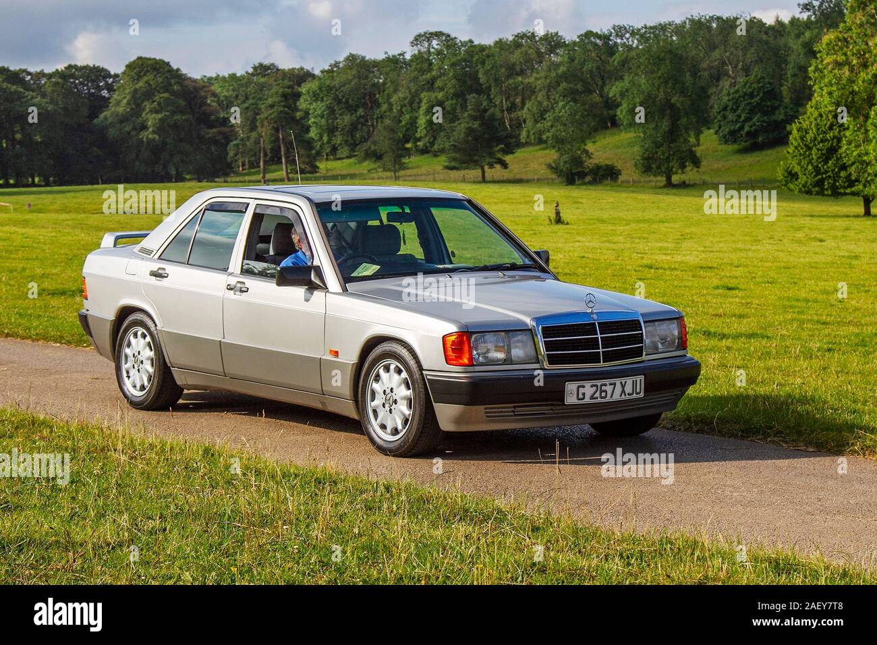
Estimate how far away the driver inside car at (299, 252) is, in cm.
895.3
